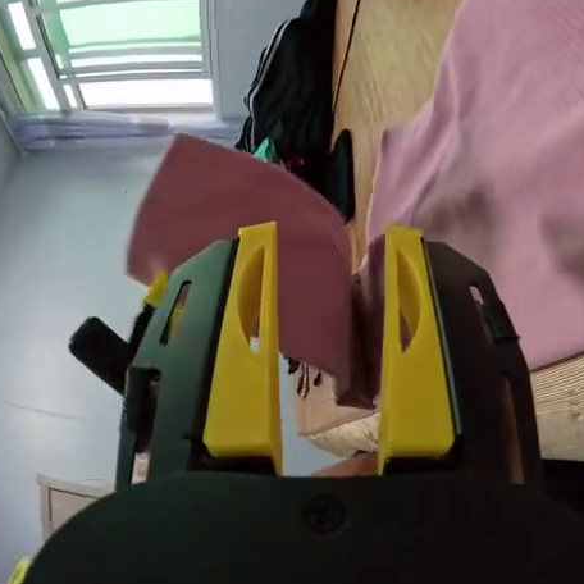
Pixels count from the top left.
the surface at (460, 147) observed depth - 0.21 m
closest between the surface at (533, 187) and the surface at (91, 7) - the surface at (533, 187)
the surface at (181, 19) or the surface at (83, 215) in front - the surface at (181, 19)
